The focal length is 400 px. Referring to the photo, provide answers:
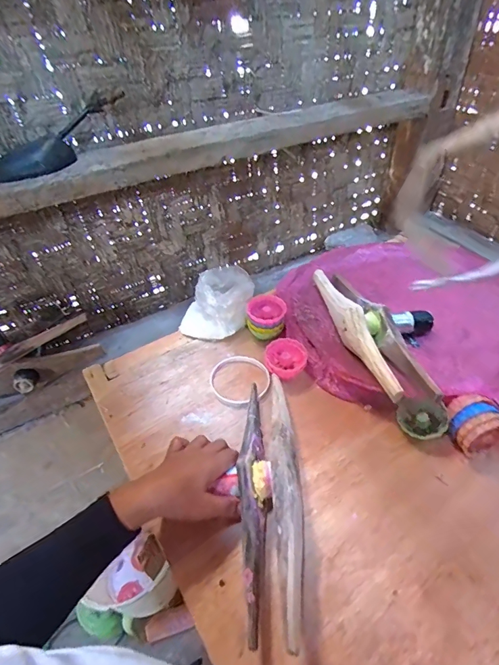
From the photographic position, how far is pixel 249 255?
3.150ft

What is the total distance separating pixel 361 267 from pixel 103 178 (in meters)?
0.474

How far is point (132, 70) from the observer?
64.4 centimetres

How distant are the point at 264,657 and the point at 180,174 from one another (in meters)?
0.730

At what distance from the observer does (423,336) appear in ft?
2.060

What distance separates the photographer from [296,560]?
1.232 feet

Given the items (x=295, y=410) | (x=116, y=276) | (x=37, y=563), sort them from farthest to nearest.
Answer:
(x=116, y=276)
(x=295, y=410)
(x=37, y=563)

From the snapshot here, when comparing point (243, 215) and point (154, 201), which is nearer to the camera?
point (154, 201)

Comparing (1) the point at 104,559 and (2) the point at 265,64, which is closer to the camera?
(1) the point at 104,559

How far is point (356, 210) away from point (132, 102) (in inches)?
24.54

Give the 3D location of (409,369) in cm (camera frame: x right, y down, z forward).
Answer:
(21.6, 5.0, 53.6)

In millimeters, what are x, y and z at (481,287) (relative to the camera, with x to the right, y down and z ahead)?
(404, -78, 691)

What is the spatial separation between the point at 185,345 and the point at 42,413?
361 millimetres

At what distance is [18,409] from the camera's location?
2.517 feet

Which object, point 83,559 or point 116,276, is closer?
point 83,559

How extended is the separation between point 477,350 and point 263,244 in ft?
1.729

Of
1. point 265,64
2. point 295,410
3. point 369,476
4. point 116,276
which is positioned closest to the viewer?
point 369,476

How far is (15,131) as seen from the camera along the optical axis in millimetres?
650

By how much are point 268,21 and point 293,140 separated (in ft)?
0.634

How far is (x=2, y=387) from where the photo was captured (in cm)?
74.7

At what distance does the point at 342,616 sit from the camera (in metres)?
0.395

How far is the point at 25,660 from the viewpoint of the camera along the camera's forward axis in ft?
0.766

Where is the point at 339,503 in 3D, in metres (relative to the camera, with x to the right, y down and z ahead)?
(0.107, 0.203, 0.473)
